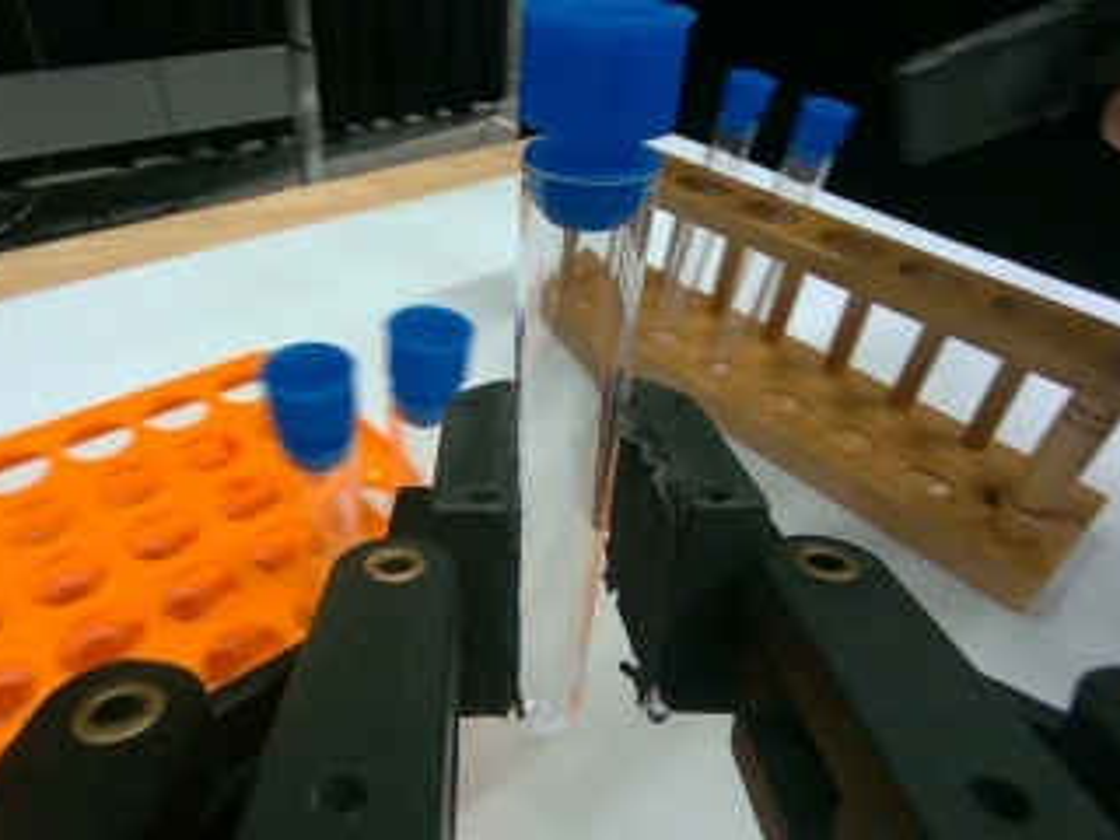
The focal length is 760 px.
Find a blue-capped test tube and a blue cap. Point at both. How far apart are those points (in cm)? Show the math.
Blue-capped test tube: at (603, 47), depth ≈ 5.6 cm
Blue cap: at (309, 369), depth ≈ 13.1 cm
Offset across the image ≈ 4.4 cm
Depth offset = 13.1 - 5.6 = 7.5 cm
Straight-line distance = √(offset across the image² + depth offset²) = √(4.4² + 7.5²) = 8.7 cm
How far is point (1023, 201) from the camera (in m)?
0.847
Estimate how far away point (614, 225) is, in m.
0.066
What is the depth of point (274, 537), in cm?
19.1
